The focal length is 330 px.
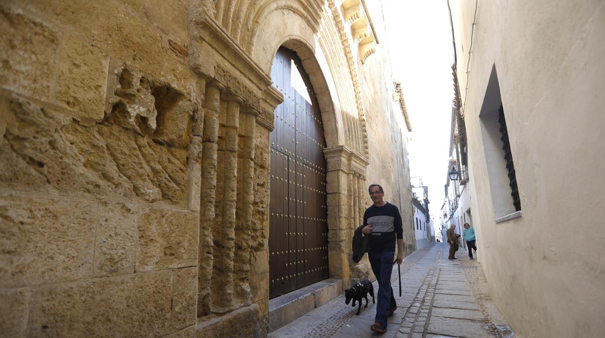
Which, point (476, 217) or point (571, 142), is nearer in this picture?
point (571, 142)

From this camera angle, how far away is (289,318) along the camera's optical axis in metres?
3.40

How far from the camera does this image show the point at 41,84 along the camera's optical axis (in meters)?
1.33

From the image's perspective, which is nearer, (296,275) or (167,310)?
(167,310)

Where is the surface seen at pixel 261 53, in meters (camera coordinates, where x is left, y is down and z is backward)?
(0.41, -1.15, -3.29)

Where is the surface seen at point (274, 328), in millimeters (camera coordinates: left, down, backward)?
(269, 1513, -3141)

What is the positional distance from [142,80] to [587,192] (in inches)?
80.5

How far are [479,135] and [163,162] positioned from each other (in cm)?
334

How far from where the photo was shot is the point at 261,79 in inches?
116

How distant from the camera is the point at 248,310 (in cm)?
250

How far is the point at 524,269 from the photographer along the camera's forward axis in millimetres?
2254

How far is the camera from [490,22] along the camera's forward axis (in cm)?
238

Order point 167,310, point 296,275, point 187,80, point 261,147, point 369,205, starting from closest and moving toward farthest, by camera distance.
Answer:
1. point 167,310
2. point 187,80
3. point 261,147
4. point 296,275
5. point 369,205

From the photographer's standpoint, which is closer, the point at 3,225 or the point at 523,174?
the point at 3,225

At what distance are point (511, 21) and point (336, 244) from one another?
3.98m

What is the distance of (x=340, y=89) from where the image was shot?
6059 mm

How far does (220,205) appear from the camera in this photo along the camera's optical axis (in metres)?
2.46

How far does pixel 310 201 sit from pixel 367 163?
224 cm

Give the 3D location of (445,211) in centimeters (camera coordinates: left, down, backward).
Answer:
(-1649, 494, -3816)

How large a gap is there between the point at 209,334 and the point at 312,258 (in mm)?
2712

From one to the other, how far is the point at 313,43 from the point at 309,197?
2307 millimetres

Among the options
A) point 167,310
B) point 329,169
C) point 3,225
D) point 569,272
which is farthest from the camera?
point 329,169

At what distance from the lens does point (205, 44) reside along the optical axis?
7.40 ft
